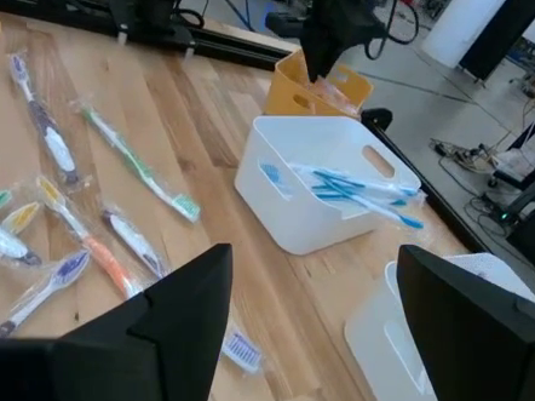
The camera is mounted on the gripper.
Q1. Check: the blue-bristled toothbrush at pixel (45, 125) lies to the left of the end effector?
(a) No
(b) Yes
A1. b

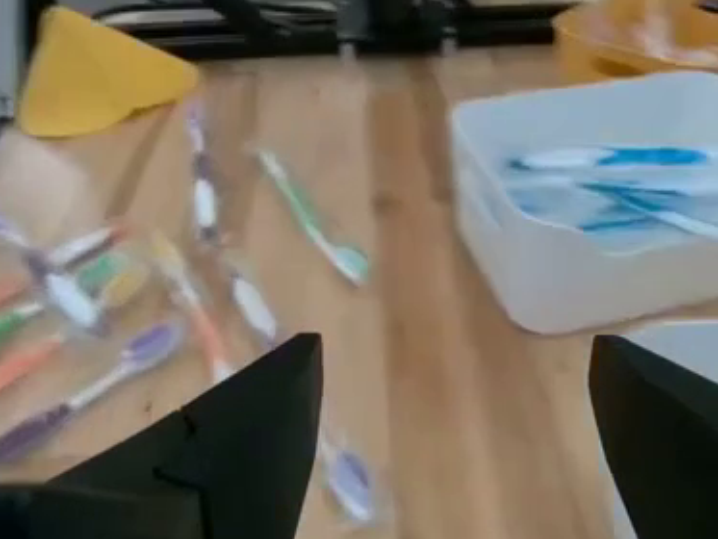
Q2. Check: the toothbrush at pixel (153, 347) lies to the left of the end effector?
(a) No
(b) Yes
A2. b

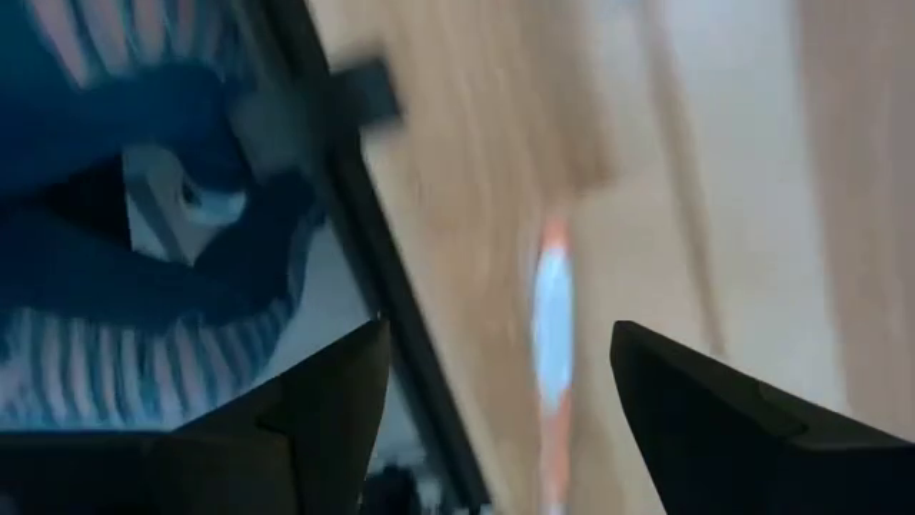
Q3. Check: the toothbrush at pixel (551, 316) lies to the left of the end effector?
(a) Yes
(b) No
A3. b

